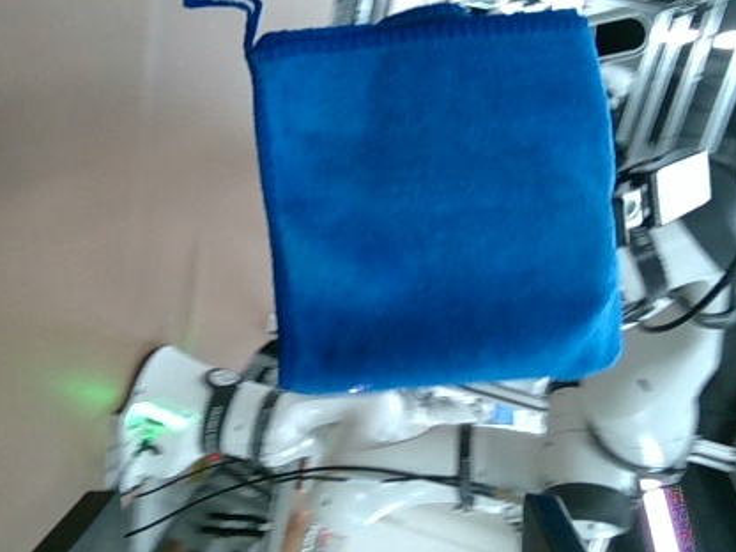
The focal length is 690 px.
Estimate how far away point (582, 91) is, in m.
0.206
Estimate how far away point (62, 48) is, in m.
0.622
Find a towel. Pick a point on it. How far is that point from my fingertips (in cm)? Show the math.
Where the fingertips would meet: pixel (323, 535), depth ~ 16.4 cm
Towel: pixel (434, 140), depth ~ 20.8 cm
Ahead = object depth - fingertip depth = 20.8 - 16.4 = 4.4 cm
Right of the fingertips ~ 3.1 cm
Down from the fingertips ~ -10.3 cm
Straight-line distance = sqrt(ahead**2 + right**2 + down**2) = sqrt(4.4**2 + 3.1**2 + (-10.3)**2) = 11.6 cm
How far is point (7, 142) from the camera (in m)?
0.589
